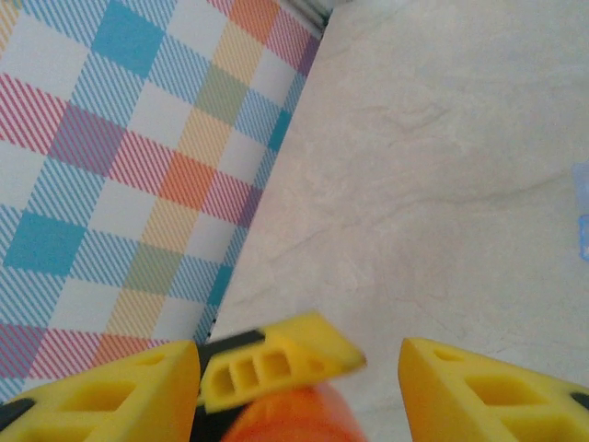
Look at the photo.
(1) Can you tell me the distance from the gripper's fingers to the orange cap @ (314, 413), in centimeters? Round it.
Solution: The orange cap @ (314, 413) is 4 cm away.
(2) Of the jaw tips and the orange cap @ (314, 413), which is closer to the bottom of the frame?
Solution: The orange cap @ (314, 413) is closer to the bottom edge than the jaw tips.
